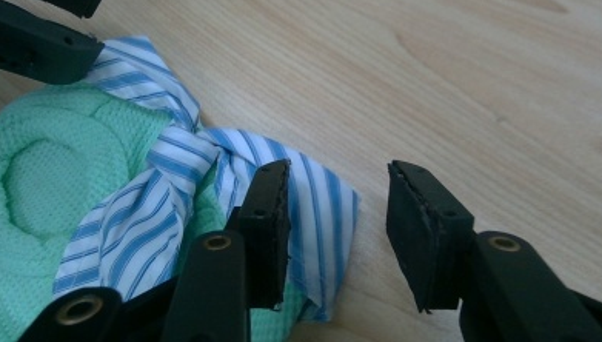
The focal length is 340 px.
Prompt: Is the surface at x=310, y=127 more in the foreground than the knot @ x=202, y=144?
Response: no

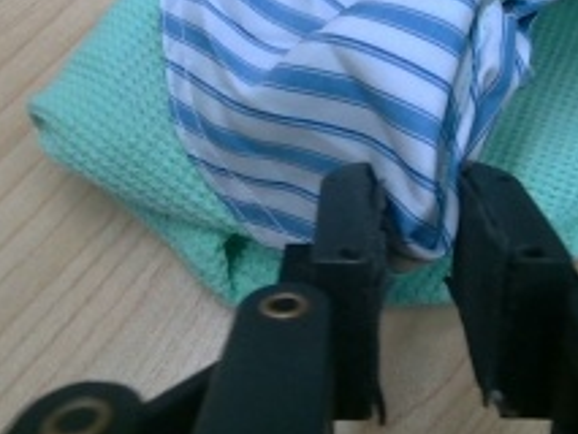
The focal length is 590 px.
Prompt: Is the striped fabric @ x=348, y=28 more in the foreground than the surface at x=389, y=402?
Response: yes

